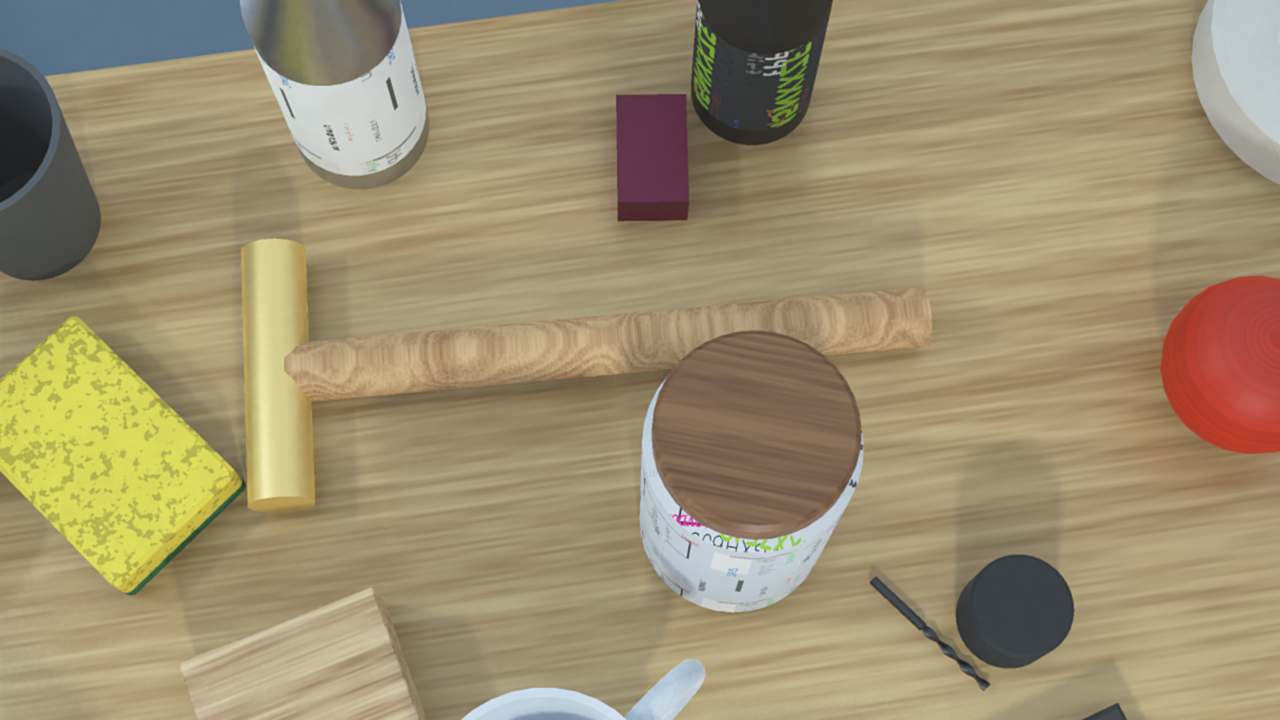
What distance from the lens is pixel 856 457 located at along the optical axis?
0.56 m

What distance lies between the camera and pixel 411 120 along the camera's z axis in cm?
71.0

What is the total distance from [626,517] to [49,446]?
0.764 ft

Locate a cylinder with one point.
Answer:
(1014, 611)

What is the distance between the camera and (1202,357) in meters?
0.66

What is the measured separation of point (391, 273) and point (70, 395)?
14.0 centimetres

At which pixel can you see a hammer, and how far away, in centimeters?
(493, 355), 68.9 centimeters

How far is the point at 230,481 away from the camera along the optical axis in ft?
2.22

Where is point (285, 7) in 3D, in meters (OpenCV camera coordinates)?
(-0.128, -0.128, 0.614)

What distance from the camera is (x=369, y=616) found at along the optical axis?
64.5 cm

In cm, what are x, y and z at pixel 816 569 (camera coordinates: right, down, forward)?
(7.2, 8.5, 68.8)

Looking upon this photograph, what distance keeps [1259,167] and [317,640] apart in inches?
17.53

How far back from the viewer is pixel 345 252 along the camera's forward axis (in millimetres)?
729

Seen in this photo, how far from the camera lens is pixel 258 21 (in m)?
0.63

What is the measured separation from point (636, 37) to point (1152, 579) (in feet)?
1.06

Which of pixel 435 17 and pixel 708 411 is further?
pixel 435 17

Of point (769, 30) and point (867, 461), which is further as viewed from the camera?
point (867, 461)

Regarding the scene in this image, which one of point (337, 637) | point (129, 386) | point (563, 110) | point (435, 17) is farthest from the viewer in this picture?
point (435, 17)

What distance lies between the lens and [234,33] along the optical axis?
1445 mm
